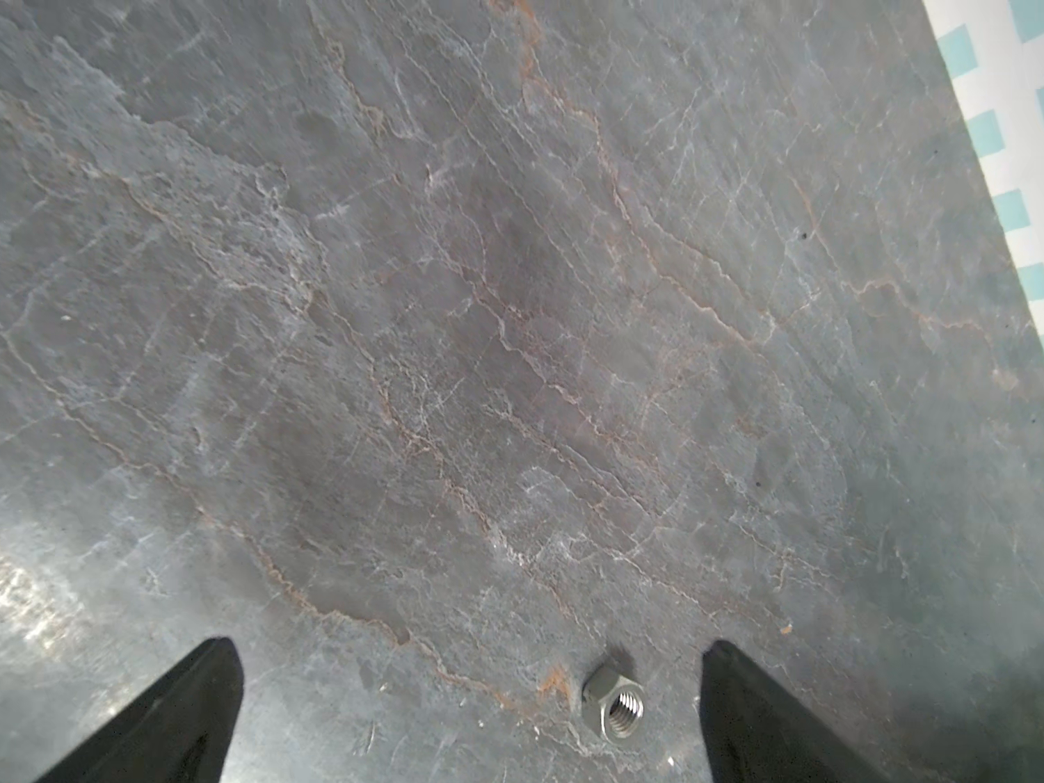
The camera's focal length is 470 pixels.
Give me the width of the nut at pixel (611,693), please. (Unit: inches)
1.1 in
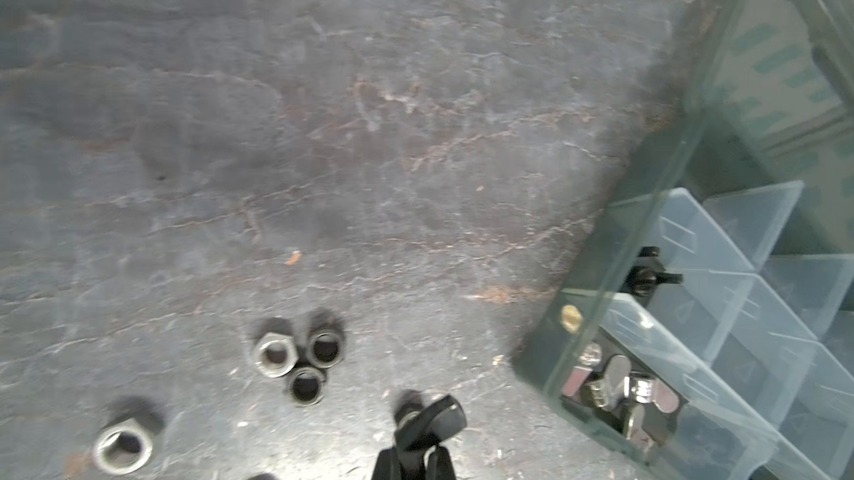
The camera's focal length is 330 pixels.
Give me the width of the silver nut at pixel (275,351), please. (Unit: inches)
0.9 in
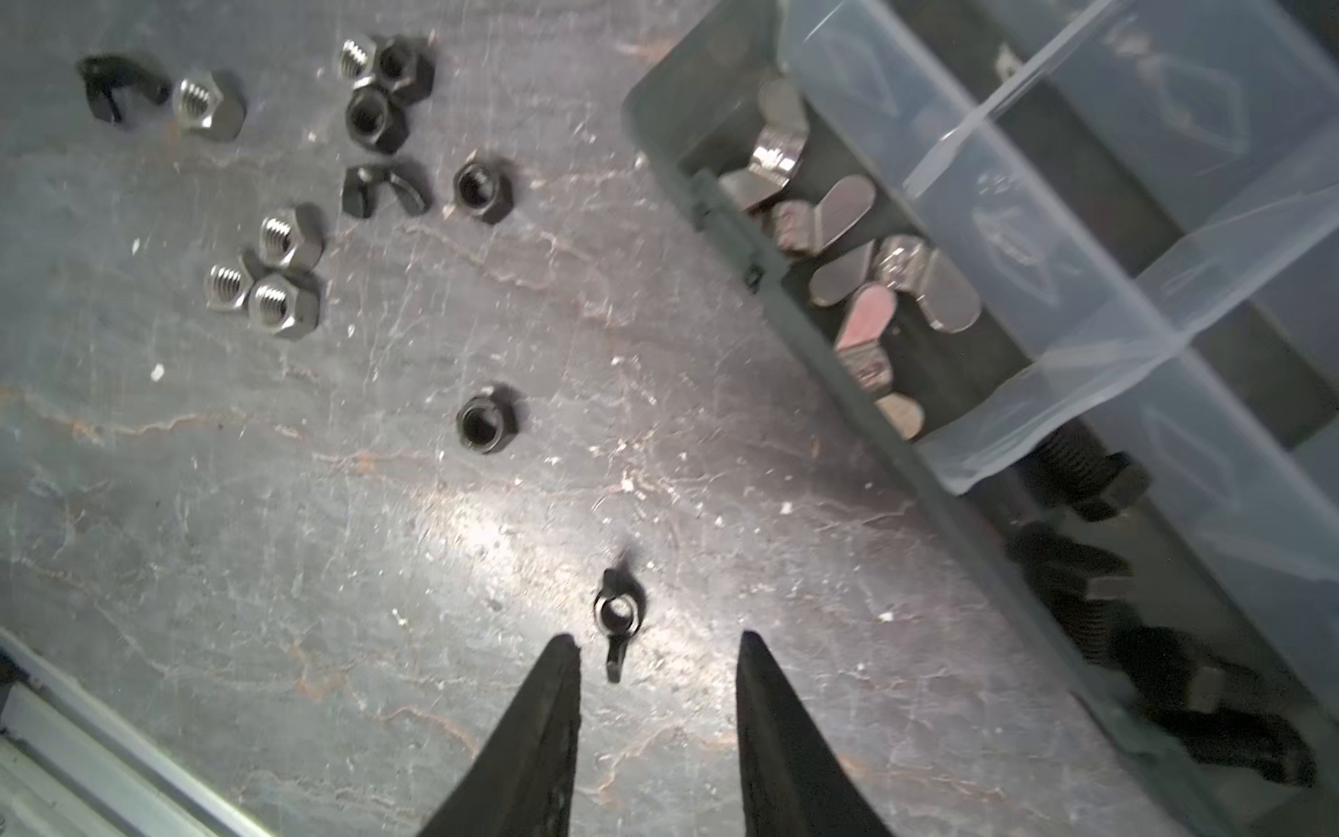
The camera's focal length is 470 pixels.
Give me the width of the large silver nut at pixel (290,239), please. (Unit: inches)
1.1 in
